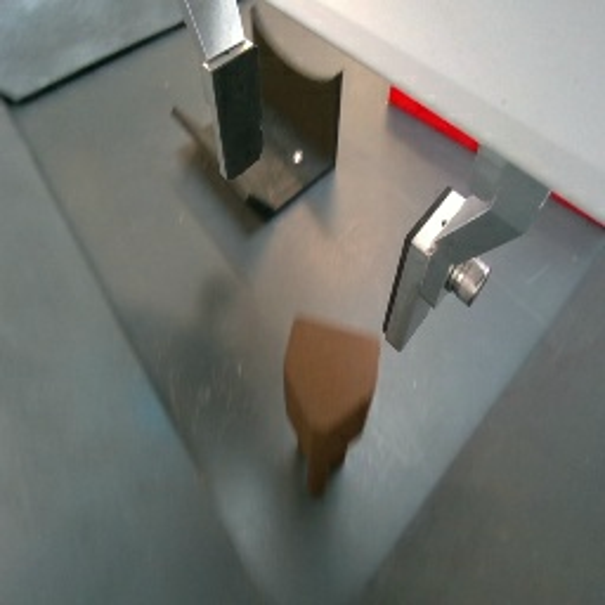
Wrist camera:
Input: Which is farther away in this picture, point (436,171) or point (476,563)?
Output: Point (436,171).
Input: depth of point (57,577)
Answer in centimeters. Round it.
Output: 15 cm.
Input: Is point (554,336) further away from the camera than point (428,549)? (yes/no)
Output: Yes.
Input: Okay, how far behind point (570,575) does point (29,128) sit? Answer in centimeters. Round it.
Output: 25 cm.
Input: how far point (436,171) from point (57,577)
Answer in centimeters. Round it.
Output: 36 cm.
